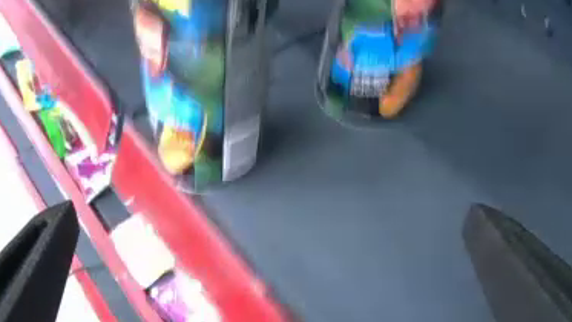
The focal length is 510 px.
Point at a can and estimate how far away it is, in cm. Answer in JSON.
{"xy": [379, 36], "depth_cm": 25.9}
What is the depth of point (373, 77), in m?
0.285
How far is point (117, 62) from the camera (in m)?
0.365
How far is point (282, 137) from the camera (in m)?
0.325
